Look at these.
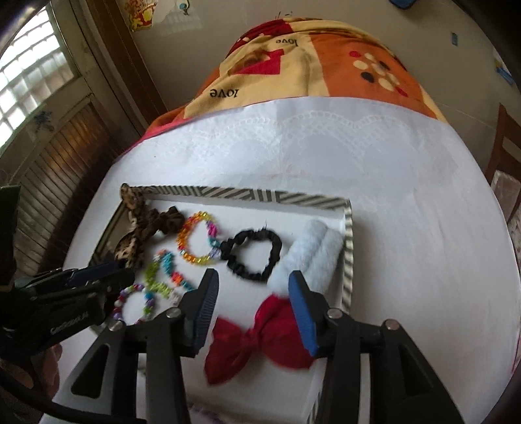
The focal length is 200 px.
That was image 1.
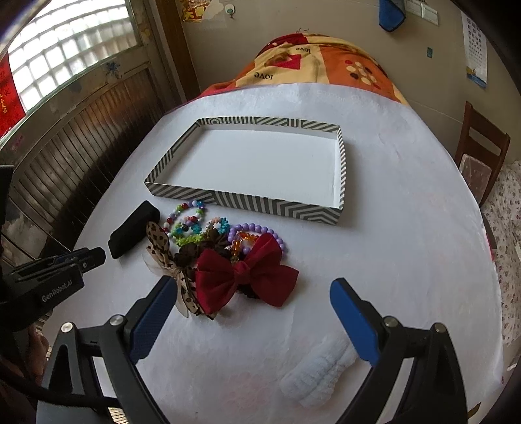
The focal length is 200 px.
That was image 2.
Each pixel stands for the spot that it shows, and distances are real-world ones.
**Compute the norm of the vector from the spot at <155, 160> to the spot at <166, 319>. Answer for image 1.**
Straight line: 32.5 cm.

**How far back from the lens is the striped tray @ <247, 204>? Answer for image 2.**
About 28.0 cm.

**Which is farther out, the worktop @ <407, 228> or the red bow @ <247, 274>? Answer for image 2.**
The more distant is the worktop.

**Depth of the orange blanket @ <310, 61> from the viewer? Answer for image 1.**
Close to 30.6 cm.

